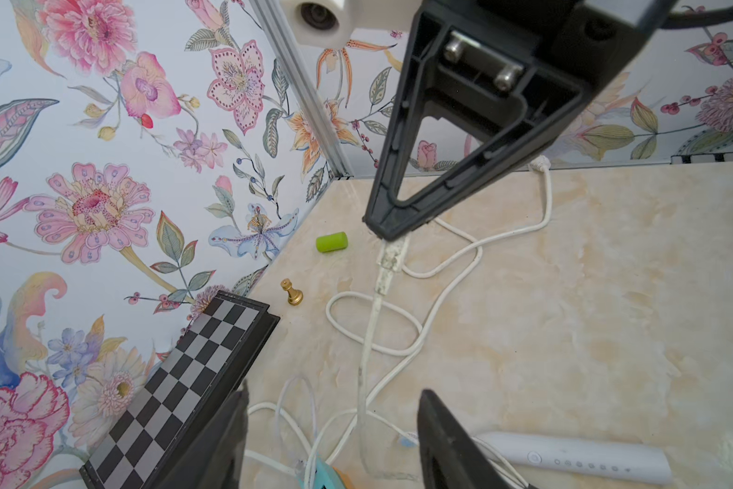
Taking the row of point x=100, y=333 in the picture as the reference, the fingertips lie below it.
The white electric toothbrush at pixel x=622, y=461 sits 302 millimeters from the gripper's fingertips.
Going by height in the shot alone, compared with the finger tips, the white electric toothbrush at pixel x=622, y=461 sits lower.
